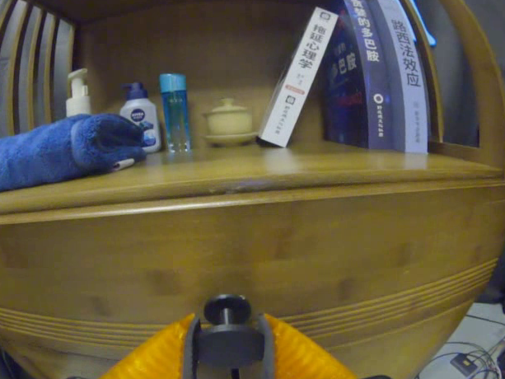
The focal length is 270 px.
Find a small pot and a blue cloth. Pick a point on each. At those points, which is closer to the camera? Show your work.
Small pot: at (231, 116), depth ≈ 35.3 cm
Blue cloth: at (81, 145), depth ≈ 18.7 cm
Depths: 18.7 < 35.3
Answer: blue cloth
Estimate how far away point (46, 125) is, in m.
0.19
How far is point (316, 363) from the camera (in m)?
0.09
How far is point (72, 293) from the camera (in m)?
0.15
